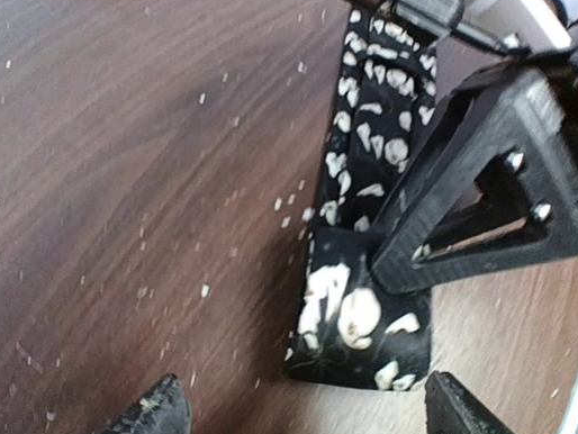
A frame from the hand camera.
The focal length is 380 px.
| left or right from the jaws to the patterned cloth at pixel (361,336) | right |
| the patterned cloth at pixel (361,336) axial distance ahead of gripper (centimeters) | 3.1 |
